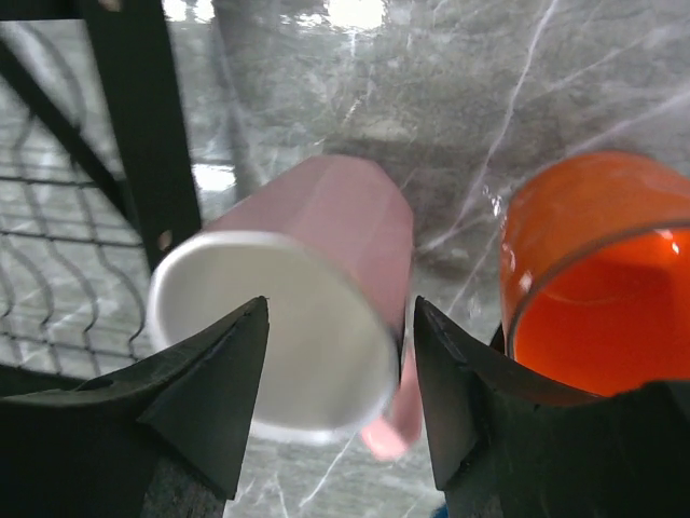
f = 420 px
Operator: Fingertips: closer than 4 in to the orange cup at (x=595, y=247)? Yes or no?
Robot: Yes
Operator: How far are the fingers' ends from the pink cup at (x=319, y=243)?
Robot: 1.5 in
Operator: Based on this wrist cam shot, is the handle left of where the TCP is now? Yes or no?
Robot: No
